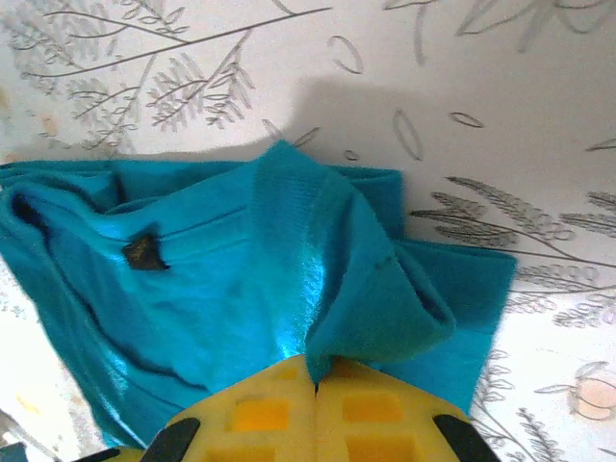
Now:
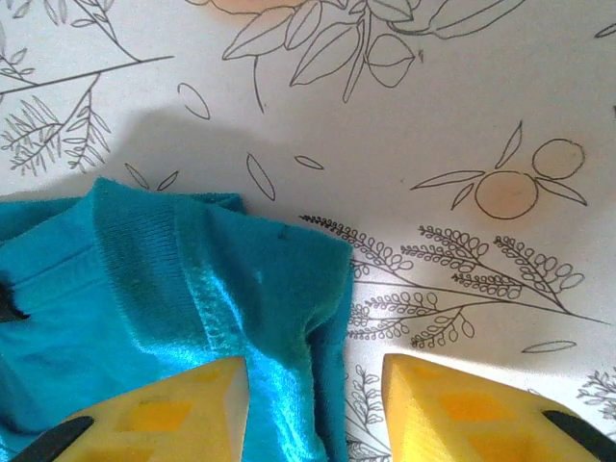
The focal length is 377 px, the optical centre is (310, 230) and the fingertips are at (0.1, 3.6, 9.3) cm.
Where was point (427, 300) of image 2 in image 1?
[583, 275]
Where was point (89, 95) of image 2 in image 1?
[236, 51]
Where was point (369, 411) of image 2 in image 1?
[489, 388]
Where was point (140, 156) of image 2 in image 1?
[280, 112]
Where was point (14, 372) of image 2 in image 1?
[146, 315]
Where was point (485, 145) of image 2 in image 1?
out of view
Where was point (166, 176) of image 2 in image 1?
[306, 132]
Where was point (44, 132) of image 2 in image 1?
[188, 89]
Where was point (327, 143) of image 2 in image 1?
[492, 99]
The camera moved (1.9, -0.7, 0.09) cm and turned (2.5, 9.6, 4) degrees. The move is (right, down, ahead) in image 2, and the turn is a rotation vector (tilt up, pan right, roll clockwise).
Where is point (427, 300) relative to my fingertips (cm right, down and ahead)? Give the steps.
Same point in image 1: (583, 275)
Lens distortion: small
With the camera's turn undone = (583, 275) rotated by (-2.5, -9.6, -4) degrees = (500, 271)
Disparity in x = 500 - 427 = 73 px
Pixels from centre = 500 - 310 = 190 px
Depth = (focal length · move right - pixels from centre · move ahead) / disparity = (377 · 1.9 - 190 · 0.09) / 73 = (716.3 - 17.1) / 73 = 699.2 / 73 = 9.6 cm
Right of the camera = (x - centre x) · depth / focal length = (427 - 310) · 9.6 / 377 = 3.0 cm
Down from the camera = (y - centre y) · depth / focal length = (300 - 230) · 9.6 / 377 = 1.8 cm
Offset = (right, down, depth) - fingertips = (3.0, 1.8, 9.6) - (0.1, 3.6, 9.3) = (2.9, -1.8, 0.3) cm
Would the fingertips close on that exact spot? maybe
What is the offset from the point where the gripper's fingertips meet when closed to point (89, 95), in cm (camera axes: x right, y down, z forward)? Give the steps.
Same point in image 1: (236, 51)
Lens distortion: small
With the camera's turn undone = (236, 51) rotated by (-2.5, -9.6, -4) degrees = (157, 70)
Disparity in x = 157 - 89 = 68 px
Pixels from centre = 157 - 310 = -153 px
Depth = (focal length · move right - pixels from centre · move ahead) / disparity = (377 · 1.9 - (-153) · 0.09) / 68 = (716.3 - (-13.77)) / 68 = 730.07 / 68 = 10.7 cm
Right of the camera = (x - centre x) · depth / focal length = (89 - 310) · 10.7 / 377 = -6.3 cm
Down from the camera = (y - centre y) · depth / focal length = (95 - 230) · 10.7 / 377 = -3.8 cm
Offset = (right, down, depth) - fingertips = (-6.3, -3.8, 10.7) - (0.1, 3.6, 9.3) = (-6.4, -7.4, 1.4) cm
Would the fingertips close on that exact spot? no
